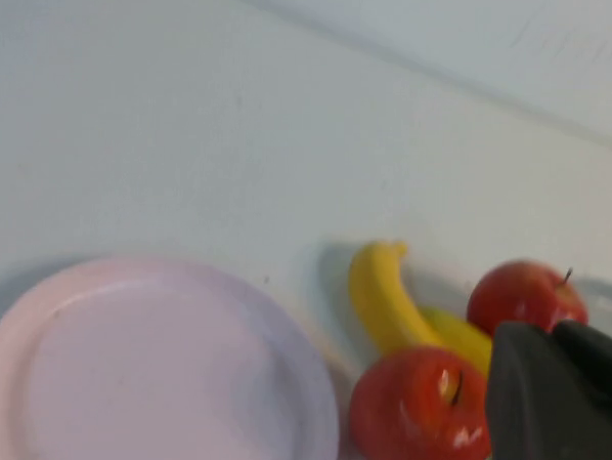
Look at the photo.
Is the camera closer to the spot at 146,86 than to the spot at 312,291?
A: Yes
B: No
B
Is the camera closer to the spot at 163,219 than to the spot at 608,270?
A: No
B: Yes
B
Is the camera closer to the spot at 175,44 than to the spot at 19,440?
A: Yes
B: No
B
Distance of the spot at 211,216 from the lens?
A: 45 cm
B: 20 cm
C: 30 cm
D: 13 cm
A
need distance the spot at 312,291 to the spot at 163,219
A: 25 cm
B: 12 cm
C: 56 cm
B
